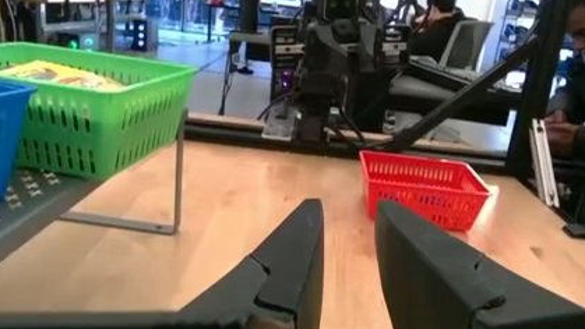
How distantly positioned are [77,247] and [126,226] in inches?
2.15

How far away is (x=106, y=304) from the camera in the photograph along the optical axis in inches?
14.56

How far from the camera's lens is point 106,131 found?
0.254m

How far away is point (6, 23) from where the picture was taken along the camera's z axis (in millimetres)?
3718

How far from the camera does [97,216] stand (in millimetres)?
496

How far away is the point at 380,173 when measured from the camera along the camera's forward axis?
624mm

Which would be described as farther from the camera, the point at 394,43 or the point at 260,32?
the point at 260,32

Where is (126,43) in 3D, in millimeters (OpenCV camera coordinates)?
(-1618, -1185, 4402)

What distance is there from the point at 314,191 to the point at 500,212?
26.0cm

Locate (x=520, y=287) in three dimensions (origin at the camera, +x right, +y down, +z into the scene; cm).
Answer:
(3.3, 1.8, 6.4)

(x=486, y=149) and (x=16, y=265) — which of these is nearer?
(x=16, y=265)

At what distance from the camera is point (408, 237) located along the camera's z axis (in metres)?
0.083

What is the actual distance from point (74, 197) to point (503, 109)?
3.354ft

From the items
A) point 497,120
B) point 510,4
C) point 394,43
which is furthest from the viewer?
point 510,4

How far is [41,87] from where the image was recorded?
0.244 m

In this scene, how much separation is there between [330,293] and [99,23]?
461.0 centimetres

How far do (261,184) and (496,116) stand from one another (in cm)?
70.3

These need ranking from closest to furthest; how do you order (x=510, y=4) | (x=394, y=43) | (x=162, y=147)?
(x=162, y=147) → (x=394, y=43) → (x=510, y=4)

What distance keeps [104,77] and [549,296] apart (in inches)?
12.65

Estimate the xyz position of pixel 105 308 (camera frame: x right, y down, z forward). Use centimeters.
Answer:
(-14.6, 11.3, 36.6)

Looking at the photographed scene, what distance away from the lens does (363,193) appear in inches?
24.13

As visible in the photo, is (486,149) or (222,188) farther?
(486,149)

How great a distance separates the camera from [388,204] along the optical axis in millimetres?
104
